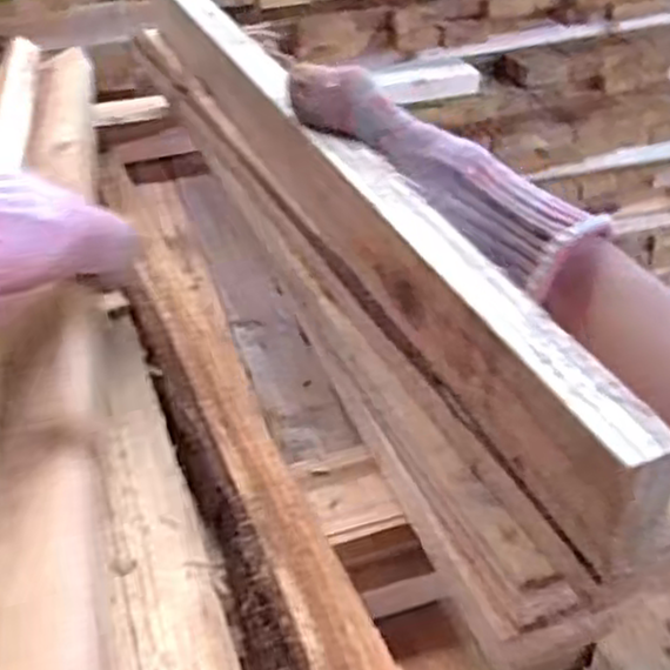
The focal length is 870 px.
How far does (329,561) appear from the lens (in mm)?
273

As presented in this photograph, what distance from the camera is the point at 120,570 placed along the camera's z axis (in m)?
0.280

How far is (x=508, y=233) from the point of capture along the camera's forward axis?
1.108 feet

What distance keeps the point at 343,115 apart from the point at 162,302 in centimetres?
13.1

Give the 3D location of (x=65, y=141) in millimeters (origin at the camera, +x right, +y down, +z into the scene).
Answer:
(-148, -106, 470)

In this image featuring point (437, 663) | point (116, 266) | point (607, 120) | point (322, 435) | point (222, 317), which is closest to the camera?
point (437, 663)

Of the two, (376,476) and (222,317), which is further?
(222,317)

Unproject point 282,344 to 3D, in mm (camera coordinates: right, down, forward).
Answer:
(-28, 5, 460)

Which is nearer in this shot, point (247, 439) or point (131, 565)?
point (131, 565)

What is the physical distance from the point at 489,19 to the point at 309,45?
160mm

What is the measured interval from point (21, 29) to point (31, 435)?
1.578 feet

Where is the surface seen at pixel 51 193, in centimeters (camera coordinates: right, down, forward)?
(-10.6, -5.3, 32.2)

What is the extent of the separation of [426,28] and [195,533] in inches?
21.52

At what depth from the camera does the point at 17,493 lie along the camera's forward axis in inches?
10.52

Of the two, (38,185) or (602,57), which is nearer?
(38,185)

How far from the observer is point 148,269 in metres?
0.445

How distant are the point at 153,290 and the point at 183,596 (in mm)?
189

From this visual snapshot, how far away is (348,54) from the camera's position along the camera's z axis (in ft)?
2.288

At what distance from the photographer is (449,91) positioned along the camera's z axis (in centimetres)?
68.3

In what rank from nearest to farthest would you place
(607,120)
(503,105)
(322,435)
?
(322,435) → (503,105) → (607,120)

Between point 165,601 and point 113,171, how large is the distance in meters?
0.366

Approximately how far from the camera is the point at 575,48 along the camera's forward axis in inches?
32.34

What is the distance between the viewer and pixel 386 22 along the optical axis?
0.705 metres
